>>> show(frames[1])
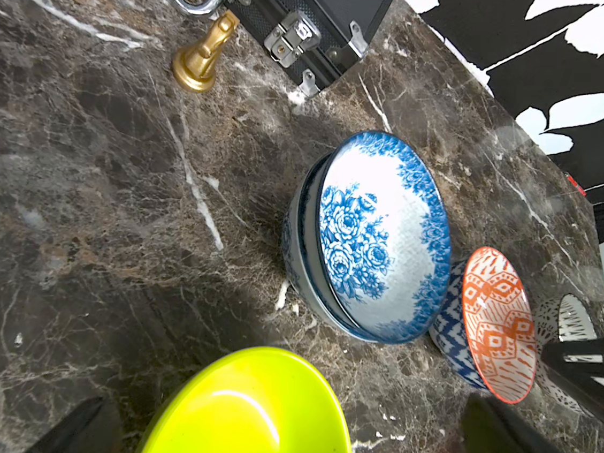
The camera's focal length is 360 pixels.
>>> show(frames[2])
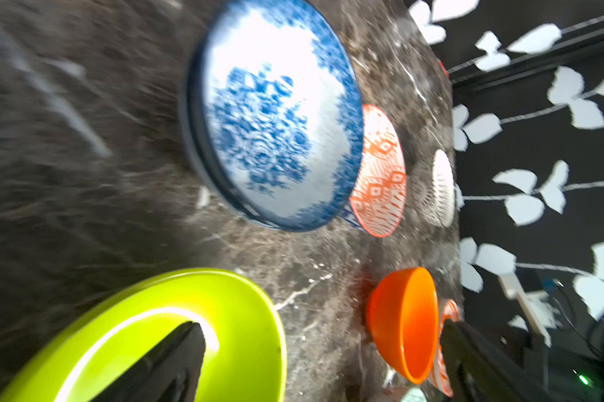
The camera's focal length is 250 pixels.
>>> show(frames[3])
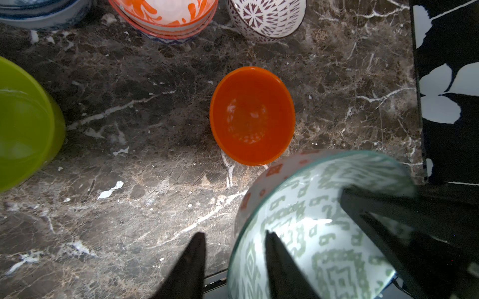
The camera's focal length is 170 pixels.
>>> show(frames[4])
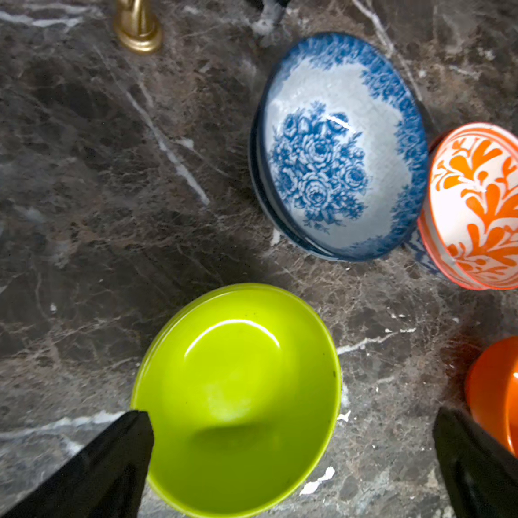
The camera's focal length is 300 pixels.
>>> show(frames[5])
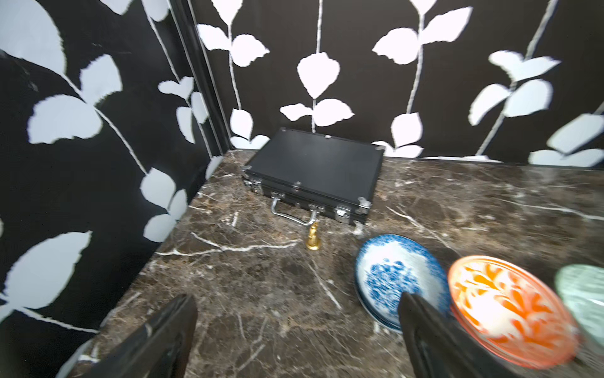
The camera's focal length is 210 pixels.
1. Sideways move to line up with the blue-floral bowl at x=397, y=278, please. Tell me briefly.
That's 15.4 centimetres to the right.
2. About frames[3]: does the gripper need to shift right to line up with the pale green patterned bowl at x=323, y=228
yep
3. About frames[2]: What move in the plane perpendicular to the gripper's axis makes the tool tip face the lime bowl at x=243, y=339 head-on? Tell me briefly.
Shift it 4.6 centimetres to the left and 5.2 centimetres down.
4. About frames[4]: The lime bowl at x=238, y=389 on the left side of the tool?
yep
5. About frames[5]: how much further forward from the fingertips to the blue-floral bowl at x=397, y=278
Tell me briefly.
Approximately 16.3 centimetres.
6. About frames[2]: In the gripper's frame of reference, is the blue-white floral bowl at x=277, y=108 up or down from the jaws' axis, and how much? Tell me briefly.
About 5.8 centimetres up.
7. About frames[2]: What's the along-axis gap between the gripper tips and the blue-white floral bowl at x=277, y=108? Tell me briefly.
12.2 centimetres.
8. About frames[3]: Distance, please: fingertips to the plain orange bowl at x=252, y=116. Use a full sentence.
The fingertips are 17.3 centimetres from the plain orange bowl at x=252, y=116.
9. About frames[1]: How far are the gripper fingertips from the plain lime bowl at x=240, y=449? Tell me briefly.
approx 12.6 centimetres
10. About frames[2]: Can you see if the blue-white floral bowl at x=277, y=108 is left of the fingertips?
yep
